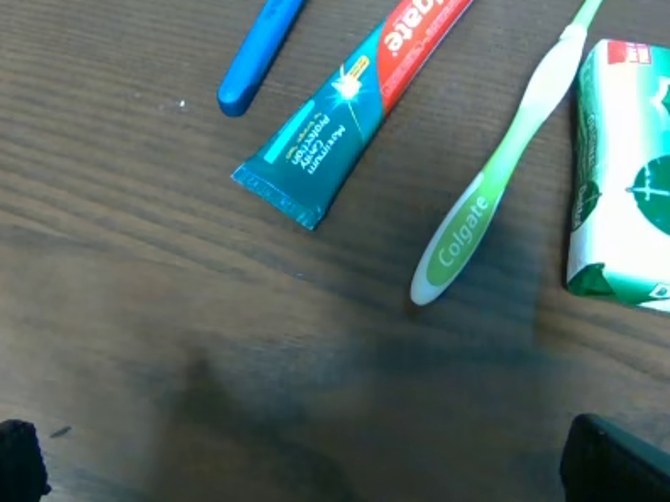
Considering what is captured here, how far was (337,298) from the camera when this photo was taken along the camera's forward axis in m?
0.18

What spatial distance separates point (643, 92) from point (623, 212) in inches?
1.75

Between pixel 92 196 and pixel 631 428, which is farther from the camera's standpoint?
pixel 92 196

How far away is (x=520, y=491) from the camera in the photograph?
6.19 inches

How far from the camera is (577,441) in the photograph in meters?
0.09

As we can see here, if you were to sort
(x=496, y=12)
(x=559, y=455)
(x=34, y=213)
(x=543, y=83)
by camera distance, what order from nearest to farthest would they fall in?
(x=559, y=455) → (x=34, y=213) → (x=543, y=83) → (x=496, y=12)

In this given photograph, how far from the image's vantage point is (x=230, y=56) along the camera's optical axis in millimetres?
217

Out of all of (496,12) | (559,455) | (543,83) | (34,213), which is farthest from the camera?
(496,12)

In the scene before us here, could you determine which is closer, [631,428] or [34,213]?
[631,428]

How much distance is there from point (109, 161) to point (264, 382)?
0.329 feet

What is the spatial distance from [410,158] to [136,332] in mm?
112

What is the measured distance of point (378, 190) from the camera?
0.19m

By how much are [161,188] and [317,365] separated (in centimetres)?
8.4

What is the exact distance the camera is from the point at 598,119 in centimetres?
18.1

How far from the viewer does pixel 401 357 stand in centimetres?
17.1

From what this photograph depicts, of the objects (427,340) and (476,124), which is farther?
(476,124)

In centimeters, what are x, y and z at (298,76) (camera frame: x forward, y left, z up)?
(21.3, 1.4, 6.8)

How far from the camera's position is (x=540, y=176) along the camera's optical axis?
0.650 feet

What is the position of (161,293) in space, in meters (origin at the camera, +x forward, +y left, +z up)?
(0.177, 0.057, -0.014)

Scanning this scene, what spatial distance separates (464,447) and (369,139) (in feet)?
0.34

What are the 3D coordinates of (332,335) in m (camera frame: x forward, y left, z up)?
(0.173, 0.001, -0.026)

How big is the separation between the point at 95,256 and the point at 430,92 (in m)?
0.14

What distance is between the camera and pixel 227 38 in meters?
0.22
